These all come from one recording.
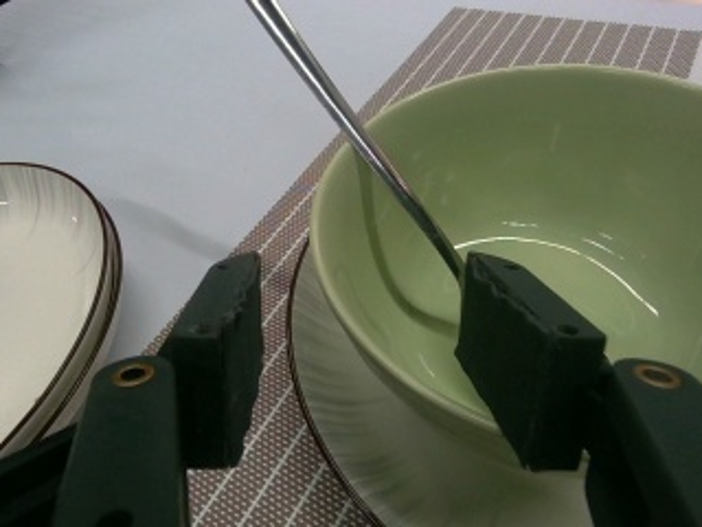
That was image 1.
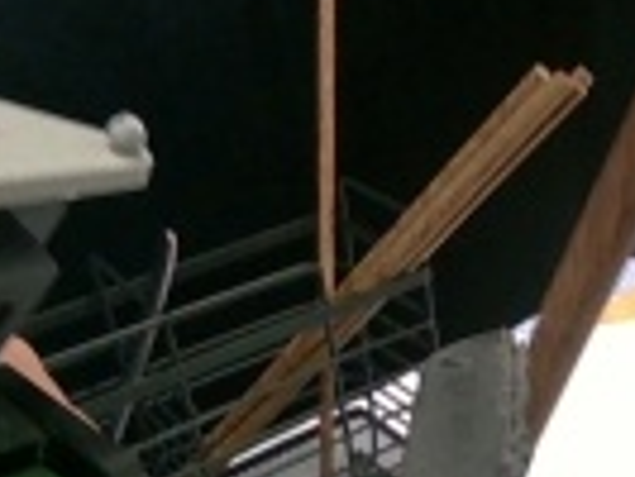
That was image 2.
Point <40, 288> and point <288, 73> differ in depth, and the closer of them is point <40, 288>.
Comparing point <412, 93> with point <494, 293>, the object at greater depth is point <494, 293>.
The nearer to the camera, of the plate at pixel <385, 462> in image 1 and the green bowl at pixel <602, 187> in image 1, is the plate.
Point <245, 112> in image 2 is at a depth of 1.268 m.
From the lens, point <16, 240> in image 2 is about 0.168 m away.
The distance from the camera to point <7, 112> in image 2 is 0.173 m.
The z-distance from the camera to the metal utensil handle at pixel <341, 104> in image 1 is 0.142 m.
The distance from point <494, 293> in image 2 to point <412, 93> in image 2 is 0.377 m.
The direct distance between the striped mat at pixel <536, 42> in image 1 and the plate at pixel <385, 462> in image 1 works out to 0.278 m.
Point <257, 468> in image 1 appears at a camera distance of 0.155 m.
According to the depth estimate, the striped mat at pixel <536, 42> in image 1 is 0.304 m from the camera.
